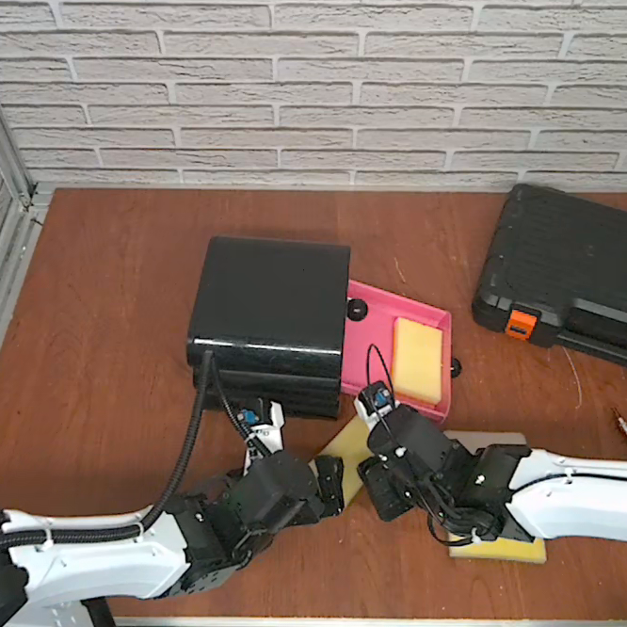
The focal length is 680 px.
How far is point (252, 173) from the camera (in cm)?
125.2
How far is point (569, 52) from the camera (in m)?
1.070
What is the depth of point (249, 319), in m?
0.836
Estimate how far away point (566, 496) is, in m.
0.564
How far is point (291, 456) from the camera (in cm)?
69.5
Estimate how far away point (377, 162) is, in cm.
123.8
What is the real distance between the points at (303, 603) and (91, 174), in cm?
82.2
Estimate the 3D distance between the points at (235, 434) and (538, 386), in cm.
47.0
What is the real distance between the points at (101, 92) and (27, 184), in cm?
25.3
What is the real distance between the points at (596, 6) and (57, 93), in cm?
85.2
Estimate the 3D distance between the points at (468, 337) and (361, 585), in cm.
39.6
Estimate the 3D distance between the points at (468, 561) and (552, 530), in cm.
28.4
